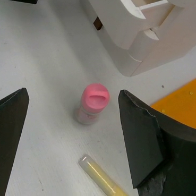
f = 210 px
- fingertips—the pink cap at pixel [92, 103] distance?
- 16.9 centimeters
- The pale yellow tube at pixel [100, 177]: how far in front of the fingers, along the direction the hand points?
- 0.5 centimeters
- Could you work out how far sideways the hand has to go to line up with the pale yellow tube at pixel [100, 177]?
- 4.0 centimeters to the right
